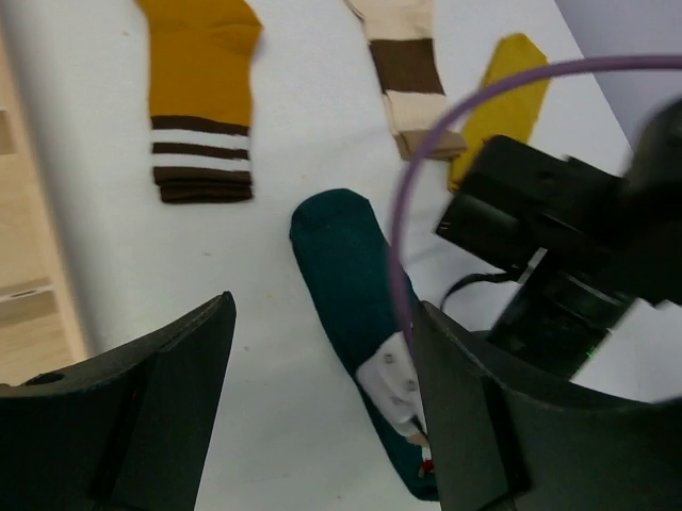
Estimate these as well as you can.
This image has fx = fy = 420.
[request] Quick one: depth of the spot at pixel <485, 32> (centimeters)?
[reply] 52.5 cm.
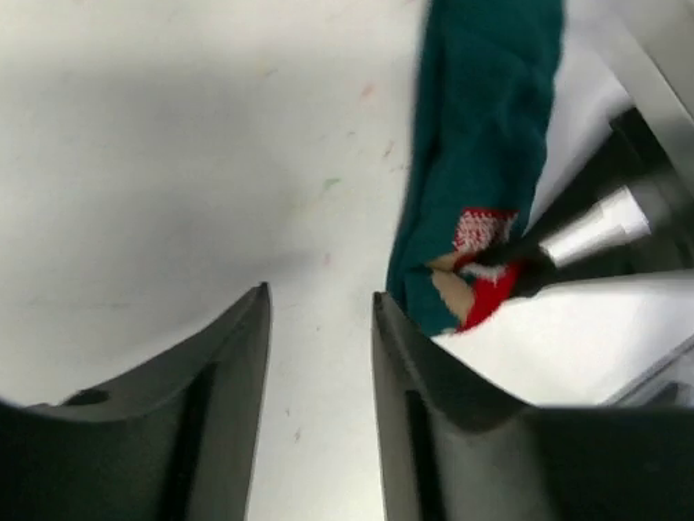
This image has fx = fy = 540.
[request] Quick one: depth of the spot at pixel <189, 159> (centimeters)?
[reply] 17.2 cm.
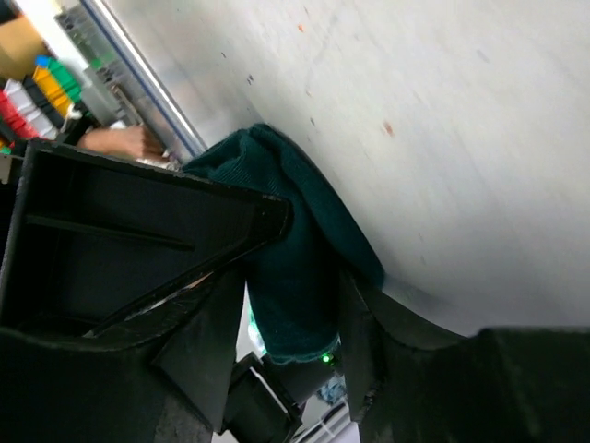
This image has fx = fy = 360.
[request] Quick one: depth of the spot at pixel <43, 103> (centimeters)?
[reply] 205.6 cm.
